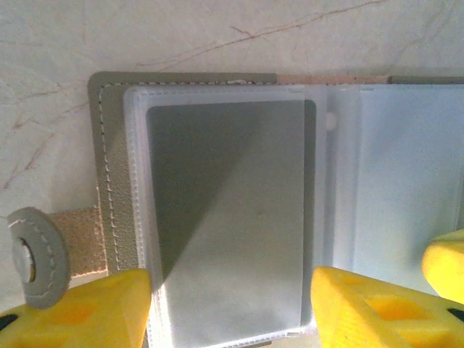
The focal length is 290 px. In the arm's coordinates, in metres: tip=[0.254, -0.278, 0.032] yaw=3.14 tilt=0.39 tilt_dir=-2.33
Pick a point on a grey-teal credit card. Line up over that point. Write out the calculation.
Grey-teal credit card: pixel (228, 211)
Going straight down, the gripper lands at: (226, 275)
Gap right in the picture ~ 0.001 m
Gap up in the picture ~ 0.023 m
Picture right, in the arm's axes = (cos(yaw), sin(yaw)) = (cos(3.14), sin(3.14)) = (-1.000, 0.002)
Picture up, in the arm's axes = (-sin(yaw), cos(yaw)) = (-0.002, -1.000)
Move = gap right * picture right + gap up * picture up = 0.001 * (-1.000, 0.002) + 0.023 * (-0.002, -1.000) = (-0.001, -0.023) m
Goal = tip + move = (0.254, -0.278) + (-0.001, -0.023) = (0.253, -0.301) m
Length of the move = sqrt((-0.001)**2 + (-0.023)**2) = 0.023 m
Lined up to begin with (within 0.02 m)? 0.023 >= 0.02, so no
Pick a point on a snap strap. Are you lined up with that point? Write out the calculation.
Snap strap: pixel (32, 253)
Going straight down, the gripper lands at: (226, 275)
Gap right in the picture ~ -0.048 m
Gap up in the picture ~ 0.024 m
Picture right, in the arm's axes = (cos(yaw), sin(yaw)) = (cos(3.14), sin(3.14)) = (-1.000, 0.002)
Picture up, in the arm's axes = (-sin(yaw), cos(yaw)) = (-0.002, -1.000)
Move = gap right * picture right + gap up * picture up = -0.048 * (-1.000, 0.002) + 0.024 * (-0.002, -1.000) = (0.048, -0.024) m
Goal = tip + move = (0.254, -0.278) + (0.048, -0.024) = (0.302, -0.302) m
Length of the move = sqrt(0.048**2 + (-0.024)**2) = 0.054 m
Lined up (within 0.02 m)? 0.054 >= 0.02, so no
